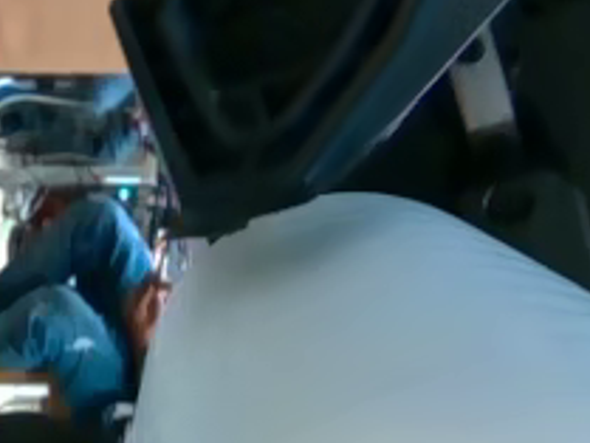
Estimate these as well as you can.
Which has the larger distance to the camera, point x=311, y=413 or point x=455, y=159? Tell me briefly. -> Of point x=311, y=413 and point x=455, y=159, the more distant from the viewpoint is point x=455, y=159.
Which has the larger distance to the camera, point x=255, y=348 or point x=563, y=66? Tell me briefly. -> Of point x=255, y=348 and point x=563, y=66, the more distant from the viewpoint is point x=563, y=66.
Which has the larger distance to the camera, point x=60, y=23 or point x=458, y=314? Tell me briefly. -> Of point x=60, y=23 and point x=458, y=314, the more distant from the viewpoint is point x=60, y=23.
